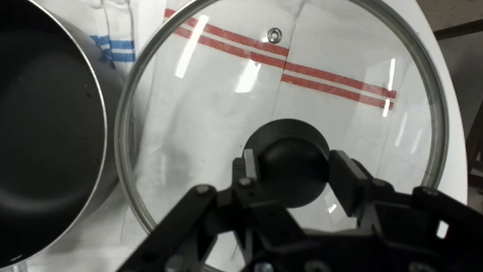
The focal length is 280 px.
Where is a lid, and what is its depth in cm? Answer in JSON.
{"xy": [321, 62], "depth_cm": 32.6}
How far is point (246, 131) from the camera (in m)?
0.330
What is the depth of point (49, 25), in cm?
30.1
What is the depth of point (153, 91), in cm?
32.1
